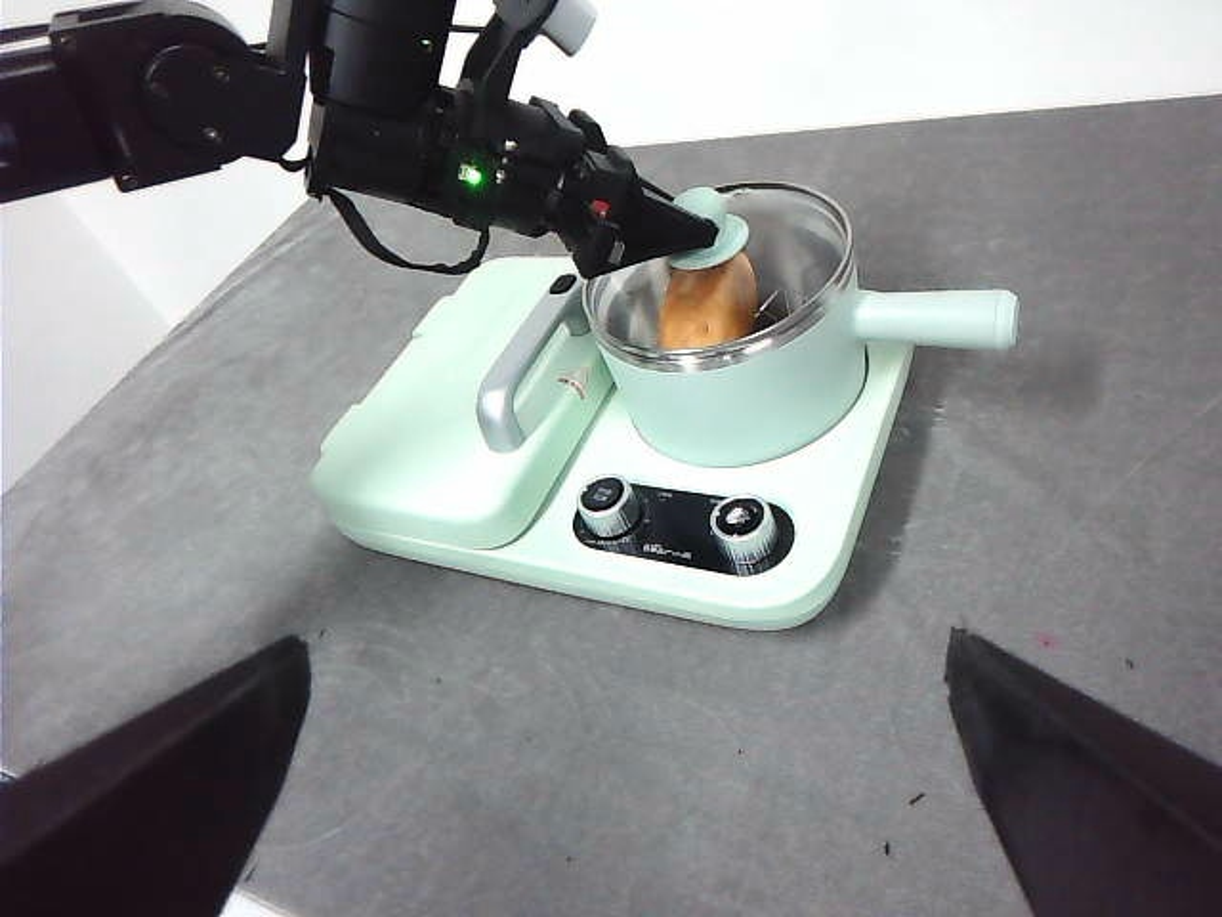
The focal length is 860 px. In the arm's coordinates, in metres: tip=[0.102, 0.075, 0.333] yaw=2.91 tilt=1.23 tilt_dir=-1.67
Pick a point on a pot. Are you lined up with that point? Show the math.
Pot: pixel (736, 402)
Where the gripper would land, going straight down: below the image
Gap right in the image ≈ -0.011 m
Gap up in the image ≈ 0.298 m
Image right, in the arm's axes = (cos(yaw), sin(yaw)) = (cos(2.91), sin(2.91)) = (-0.973, 0.230)
Image up, in the arm's axes = (-sin(yaw), cos(yaw)) = (-0.230, -0.973)
Move = gap right * image right + gap up * image up = -0.011 * (-0.973, 0.230) + 0.298 * (-0.230, -0.973) = (-0.058, -0.292) m
Goal = tip + move = (0.102, 0.075) + (-0.058, -0.292) = (0.044, -0.217) m
Distance to move = sqrt((-0.058)^2 + (-0.292)^2) = 0.298 m
Lined up (within 0.02 m)? 0.298 >= 0.02, so no
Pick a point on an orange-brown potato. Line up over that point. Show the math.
Orange-brown potato: pixel (707, 308)
Where the gripper would land, going straight down: below the image
Gap right in the image ≈ -0.014 m
Gap up in the image ≈ 0.349 m
Image right, in the arm's axes = (cos(yaw), sin(yaw)) = (cos(2.91), sin(2.91)) = (-0.973, 0.230)
Image up, in the arm's axes = (-sin(yaw), cos(yaw)) = (-0.230, -0.973)
Move = gap right * image right + gap up * image up = -0.014 * (-0.973, 0.230) + 0.349 * (-0.230, -0.973) = (-0.067, -0.343) m
Goal = tip + move = (0.102, 0.075) + (-0.067, -0.343) = (0.035, -0.268) m
Distance to move = sqrt((-0.067)^2 + (-0.343)^2) = 0.349 m
Lined up already (within 0.02 m)? 0.349 >= 0.02, so no
